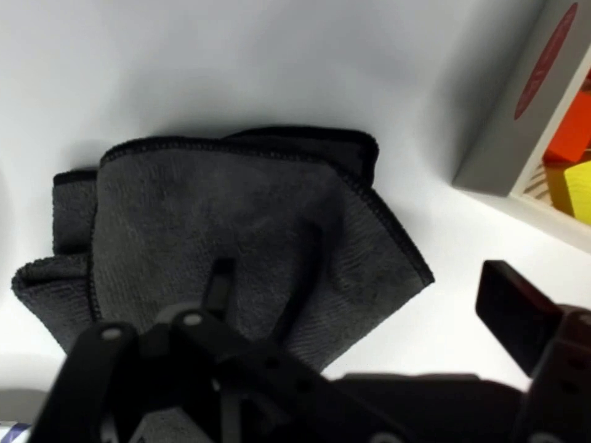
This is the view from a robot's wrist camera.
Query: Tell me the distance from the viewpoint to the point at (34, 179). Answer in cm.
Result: 23.8
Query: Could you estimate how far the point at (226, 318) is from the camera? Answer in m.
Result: 0.128
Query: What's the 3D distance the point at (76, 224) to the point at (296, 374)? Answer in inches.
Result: 7.0
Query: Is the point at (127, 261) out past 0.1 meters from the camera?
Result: Yes
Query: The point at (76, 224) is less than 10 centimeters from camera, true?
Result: No
